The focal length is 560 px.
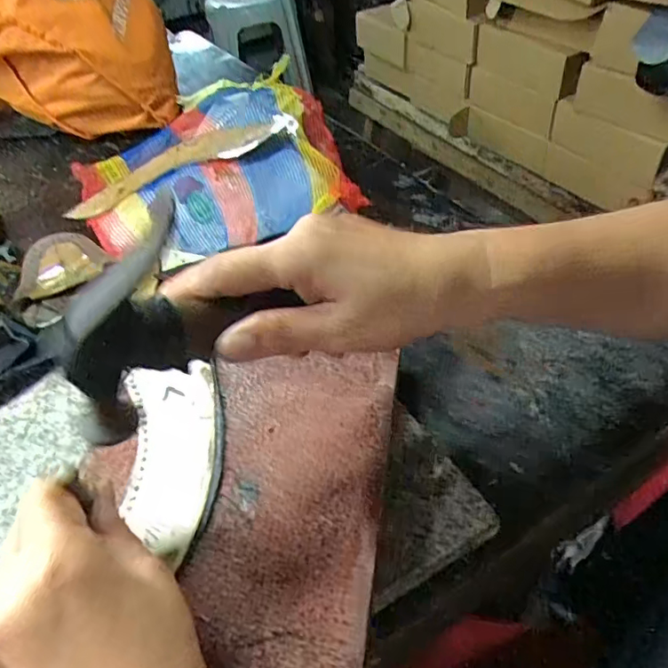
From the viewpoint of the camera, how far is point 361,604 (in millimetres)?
260

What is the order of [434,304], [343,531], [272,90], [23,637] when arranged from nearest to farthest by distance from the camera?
[23,637] → [434,304] → [343,531] → [272,90]

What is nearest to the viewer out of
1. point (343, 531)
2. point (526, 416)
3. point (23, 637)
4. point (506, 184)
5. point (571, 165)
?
point (23, 637)

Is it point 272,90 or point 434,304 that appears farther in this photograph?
point 272,90

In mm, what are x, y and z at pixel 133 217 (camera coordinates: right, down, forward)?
(-192, -112, 536)

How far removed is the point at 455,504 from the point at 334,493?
6.9cm

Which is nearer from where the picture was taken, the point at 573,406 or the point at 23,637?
the point at 23,637

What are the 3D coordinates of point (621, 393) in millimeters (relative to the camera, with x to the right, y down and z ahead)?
(192, 39, 372)

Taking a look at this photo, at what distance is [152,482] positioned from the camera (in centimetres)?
31.1

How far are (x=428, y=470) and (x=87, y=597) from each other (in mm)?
195

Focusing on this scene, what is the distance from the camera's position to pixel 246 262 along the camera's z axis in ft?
0.786

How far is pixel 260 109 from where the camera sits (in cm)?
58.6

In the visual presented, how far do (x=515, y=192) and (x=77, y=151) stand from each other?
31.12 inches

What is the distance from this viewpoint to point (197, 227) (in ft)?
1.686

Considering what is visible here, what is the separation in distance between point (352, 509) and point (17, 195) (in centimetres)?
58.9

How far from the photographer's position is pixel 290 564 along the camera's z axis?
0.277m

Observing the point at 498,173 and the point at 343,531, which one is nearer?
the point at 343,531

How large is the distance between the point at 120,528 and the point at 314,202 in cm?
34.9

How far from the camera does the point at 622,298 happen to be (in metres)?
0.273

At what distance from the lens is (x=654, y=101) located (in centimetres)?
74.3

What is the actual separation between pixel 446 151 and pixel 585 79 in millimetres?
445

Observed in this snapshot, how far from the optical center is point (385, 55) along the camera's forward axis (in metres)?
1.333

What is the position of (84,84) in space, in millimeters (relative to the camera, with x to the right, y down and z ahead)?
(-300, -300, 671)
